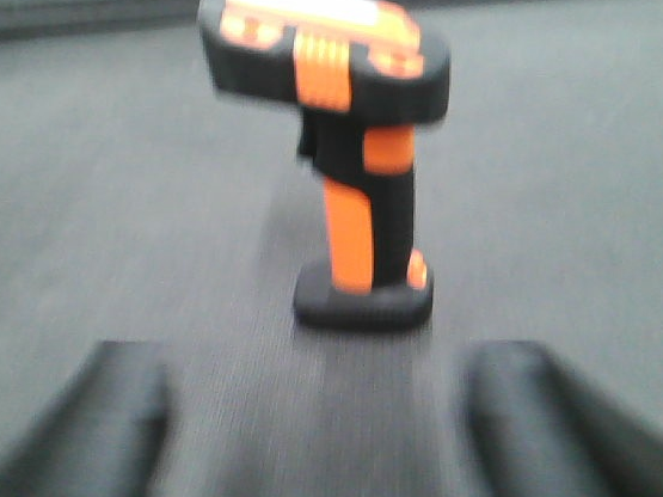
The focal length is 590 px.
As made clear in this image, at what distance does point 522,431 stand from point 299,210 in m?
0.34

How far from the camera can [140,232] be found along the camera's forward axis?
423mm

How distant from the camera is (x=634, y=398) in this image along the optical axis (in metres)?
0.28

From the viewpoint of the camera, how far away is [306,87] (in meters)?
0.23

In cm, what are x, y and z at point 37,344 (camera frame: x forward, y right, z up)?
(34.4, -16.9, -5.5)

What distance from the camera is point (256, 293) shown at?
0.36m

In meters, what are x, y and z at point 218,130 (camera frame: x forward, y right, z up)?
(0.538, -0.103, 0.108)

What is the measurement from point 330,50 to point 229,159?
0.28m

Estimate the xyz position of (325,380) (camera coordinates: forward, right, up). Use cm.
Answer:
(30.5, -0.3, -6.7)

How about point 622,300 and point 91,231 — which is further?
point 91,231

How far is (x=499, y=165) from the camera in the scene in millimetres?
447

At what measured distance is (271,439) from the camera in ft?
0.93

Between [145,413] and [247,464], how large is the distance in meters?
0.20

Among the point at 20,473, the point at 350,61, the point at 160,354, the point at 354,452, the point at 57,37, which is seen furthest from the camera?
the point at 57,37

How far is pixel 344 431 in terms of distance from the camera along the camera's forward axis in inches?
11.09

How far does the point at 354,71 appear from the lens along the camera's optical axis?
0.730ft

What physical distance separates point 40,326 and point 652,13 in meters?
0.67

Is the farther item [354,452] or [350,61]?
[354,452]

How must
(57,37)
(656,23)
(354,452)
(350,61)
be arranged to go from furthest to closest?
(57,37)
(656,23)
(354,452)
(350,61)

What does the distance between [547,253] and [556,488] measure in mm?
302

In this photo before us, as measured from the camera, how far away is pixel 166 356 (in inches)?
12.88

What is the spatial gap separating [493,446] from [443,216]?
1.050 feet

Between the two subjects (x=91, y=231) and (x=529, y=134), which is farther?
(x=529, y=134)
